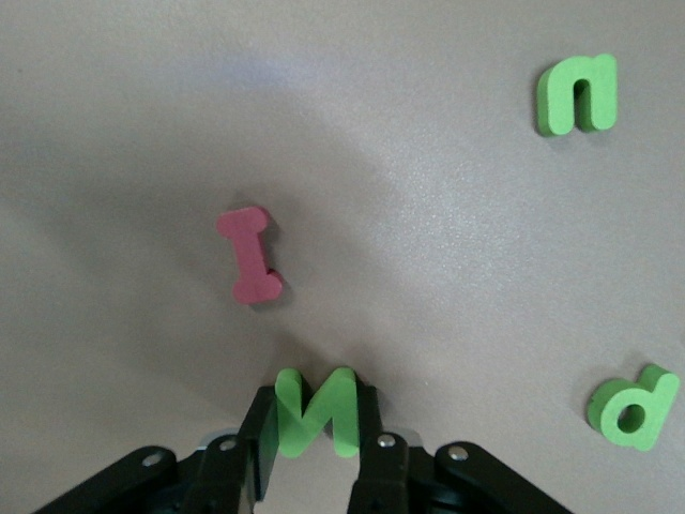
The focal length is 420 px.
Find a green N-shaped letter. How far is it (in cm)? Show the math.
Position in the image: (589, 75)
Edges: (537, 98), (617, 91)
Apparent size = sqrt((617 - 537)**2 + (98 - 91)**2) = 80 px
True size ~ 2.5 cm
Distance = focal length * true size / apparent size = 420 * 2.5 / 80 = 13.1 cm
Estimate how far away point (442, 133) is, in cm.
14.2
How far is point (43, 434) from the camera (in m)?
0.153
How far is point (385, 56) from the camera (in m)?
0.138
